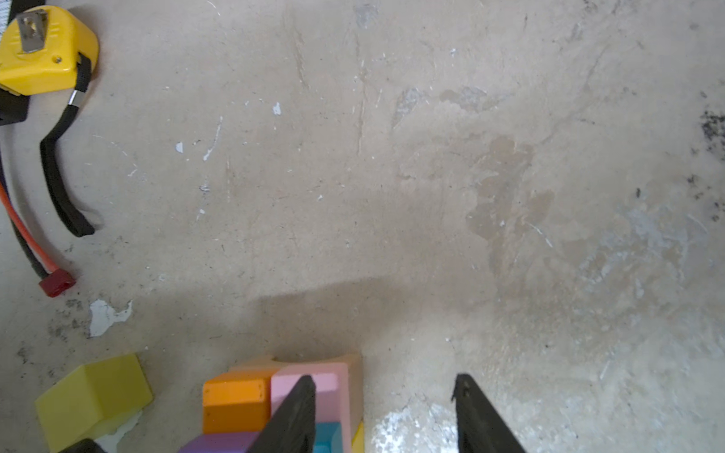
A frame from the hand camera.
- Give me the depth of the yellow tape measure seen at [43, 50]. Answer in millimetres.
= 223
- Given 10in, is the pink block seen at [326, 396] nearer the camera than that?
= Yes.
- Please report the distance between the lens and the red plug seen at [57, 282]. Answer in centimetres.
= 20.4
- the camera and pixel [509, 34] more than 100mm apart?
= Yes.
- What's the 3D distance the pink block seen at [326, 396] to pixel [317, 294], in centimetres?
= 6.2
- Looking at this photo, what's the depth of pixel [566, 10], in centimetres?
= 17.7
